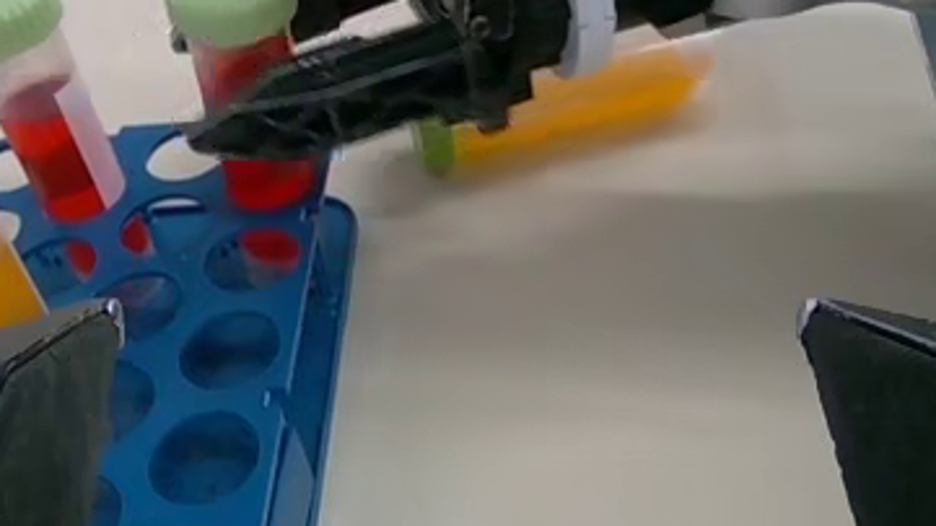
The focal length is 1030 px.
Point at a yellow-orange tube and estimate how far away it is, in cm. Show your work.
Pixel: (576, 107)
Opposite edges: (421, 158), (707, 72)
Span in the image = √((707 − 421)² + (158 − 72)²) = 299 px
True span ≈ 11.0 cm
Depth = focal length × true span ÷ span in the image = 1030 × 11.0 ÷ 299 = 37.9 cm
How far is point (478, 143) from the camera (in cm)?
36.3
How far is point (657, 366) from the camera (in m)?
0.292
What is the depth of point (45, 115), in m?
0.290
